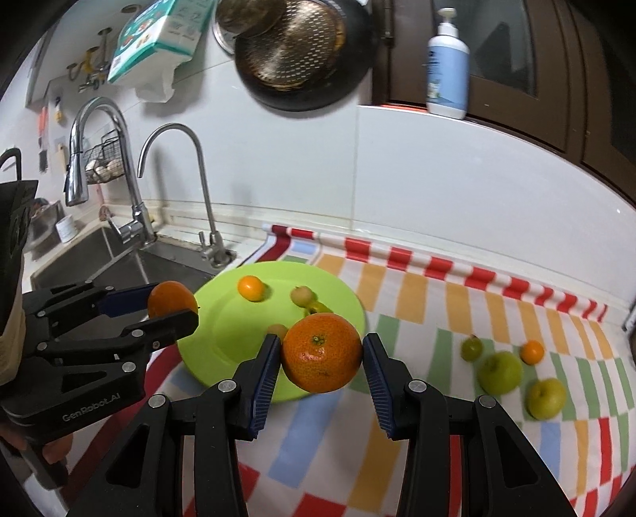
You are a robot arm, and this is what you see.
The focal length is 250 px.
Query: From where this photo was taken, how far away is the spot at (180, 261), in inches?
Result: ~17.2 in
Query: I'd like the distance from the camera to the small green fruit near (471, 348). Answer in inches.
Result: ~9.1 in
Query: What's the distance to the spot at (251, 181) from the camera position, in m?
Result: ~0.421 m
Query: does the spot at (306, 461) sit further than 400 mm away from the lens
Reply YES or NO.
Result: NO
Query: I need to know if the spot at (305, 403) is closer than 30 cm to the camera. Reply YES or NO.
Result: YES
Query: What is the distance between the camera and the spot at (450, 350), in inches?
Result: ~10.0 in
